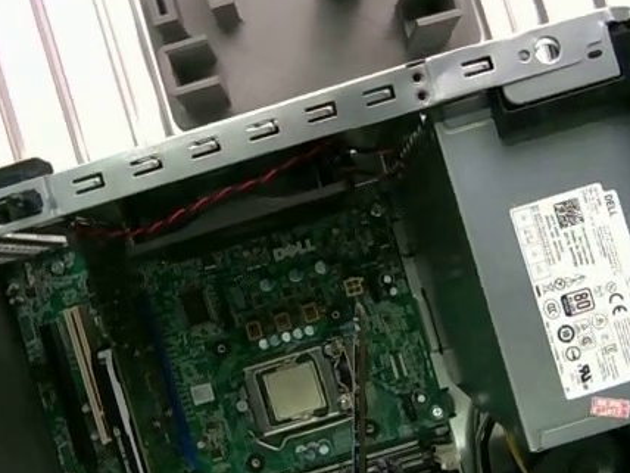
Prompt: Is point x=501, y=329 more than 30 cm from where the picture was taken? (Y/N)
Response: N

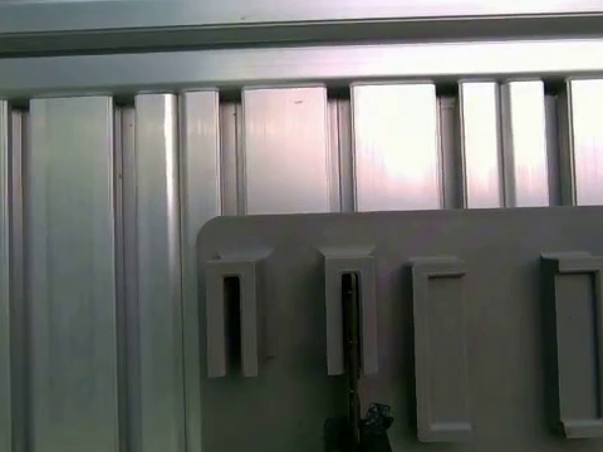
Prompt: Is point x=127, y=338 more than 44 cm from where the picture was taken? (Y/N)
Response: N

